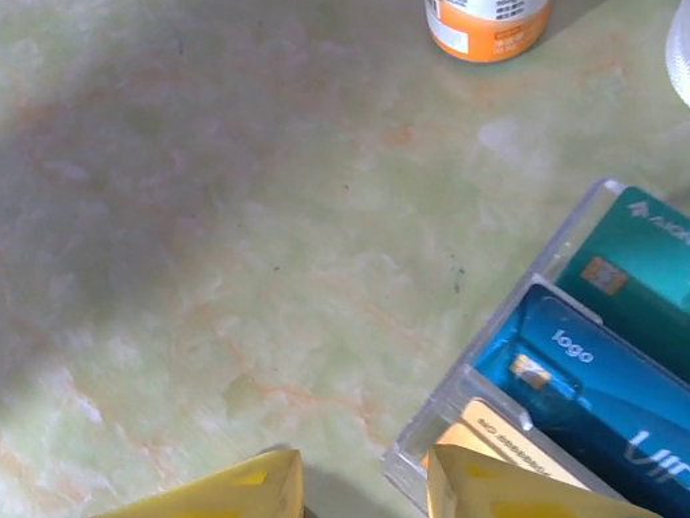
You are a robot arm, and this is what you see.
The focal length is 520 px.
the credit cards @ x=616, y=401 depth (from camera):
143 millimeters
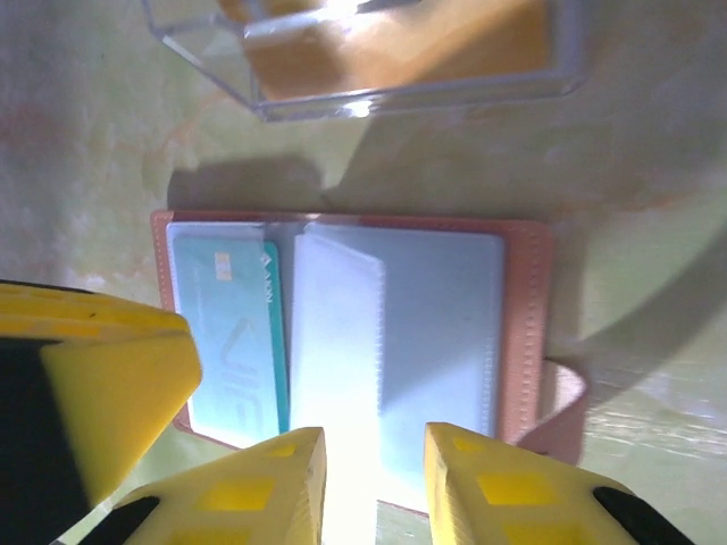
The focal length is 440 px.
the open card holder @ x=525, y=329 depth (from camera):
132 millimeters
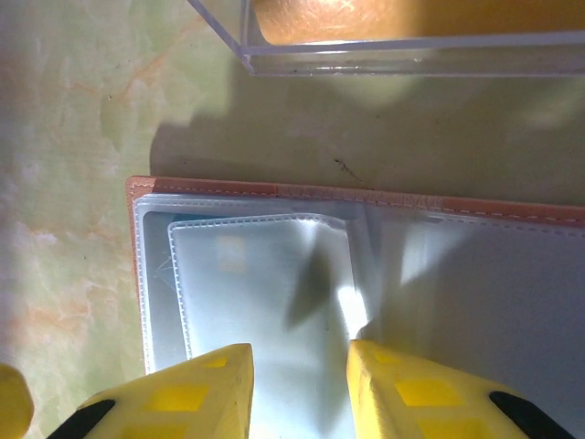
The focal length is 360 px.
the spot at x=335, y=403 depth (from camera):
98 millimeters
